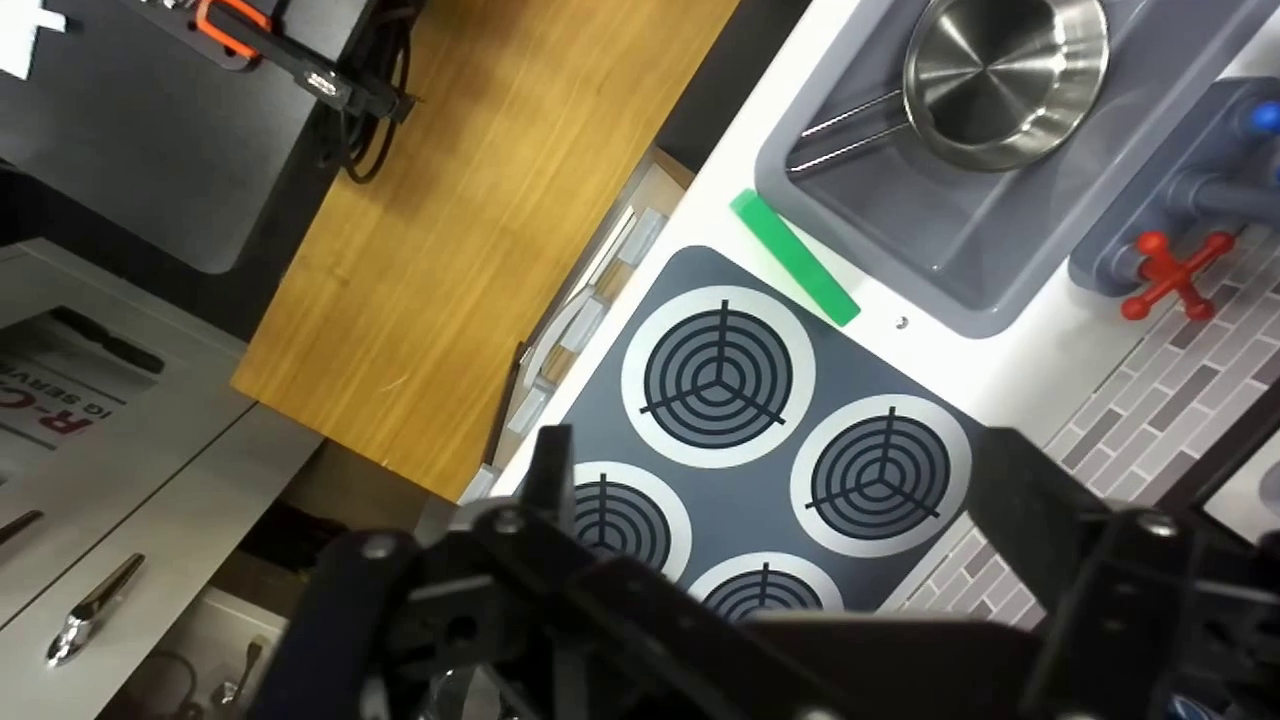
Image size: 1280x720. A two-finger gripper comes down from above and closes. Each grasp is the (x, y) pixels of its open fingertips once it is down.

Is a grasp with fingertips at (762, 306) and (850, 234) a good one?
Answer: Yes

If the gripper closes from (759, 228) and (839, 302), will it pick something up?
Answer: No

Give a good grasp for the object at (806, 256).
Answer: [[767, 280], [820, 234]]

